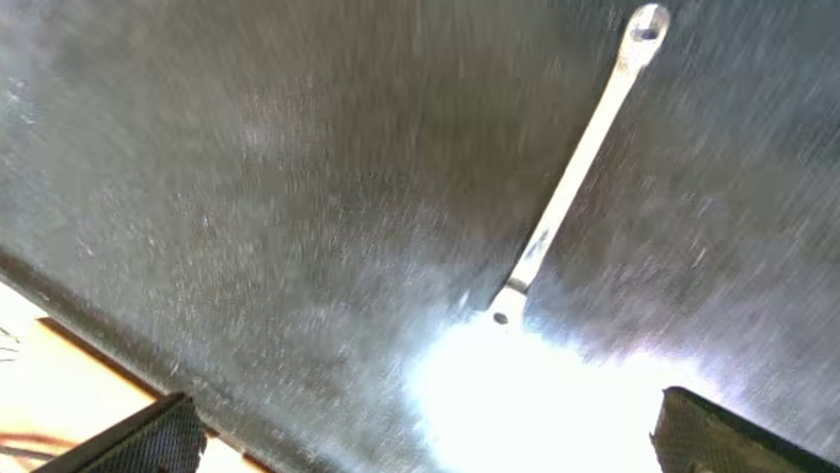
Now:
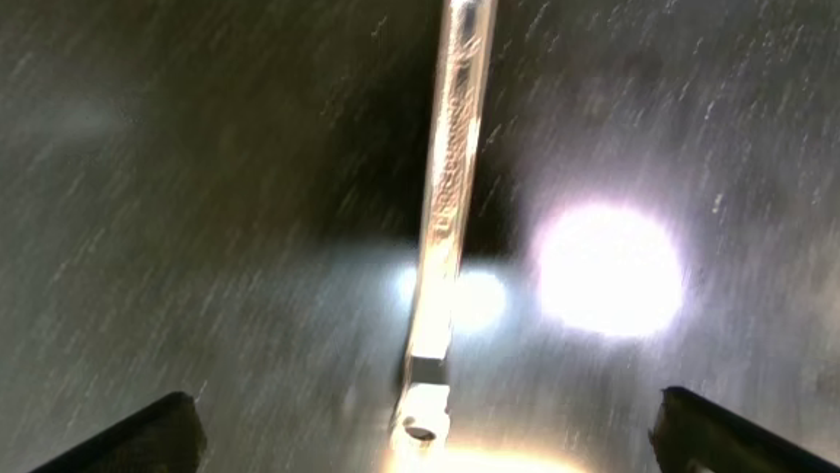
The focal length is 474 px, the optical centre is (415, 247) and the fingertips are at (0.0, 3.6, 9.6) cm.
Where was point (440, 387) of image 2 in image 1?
[522, 297]
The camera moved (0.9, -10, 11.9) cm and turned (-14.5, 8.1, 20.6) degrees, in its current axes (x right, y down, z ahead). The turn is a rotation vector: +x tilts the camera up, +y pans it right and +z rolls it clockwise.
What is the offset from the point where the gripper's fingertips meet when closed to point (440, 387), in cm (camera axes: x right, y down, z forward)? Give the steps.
Match in image 1: (522, 297)
Lens distortion: small
Without the rotation = (522, 297) rotated by (14.5, -8.1, -20.6) degrees = (445, 150)
Shift in y = 150 - 387 = -237 px
Pixels from centre = 150 - 247 = -97 px
Depth = (focal length · move down - pixels from centre · move ahead) / shift = (474 · (-10) - (-97) · 11.9) / (-237) = (-4740 - (-1154.3)) / (-237) = -3585.7 / (-237) = 15.1 cm
Right of the camera = (x - centre x) · depth / focal length = (440 - 415) · 15.1 / 474 = 0.8 cm
Down from the camera = (y - centre y) · depth / focal length = (387 - 247) · 15.1 / 474 = 4.5 cm
From the fingertips = (right, down, depth) - fingertips = (0.8, 4.5, 15.1) - (0.0, 3.6, 9.6) = (0.8, 0.9, 5.5) cm
Would closing now pinch that exact spot? no
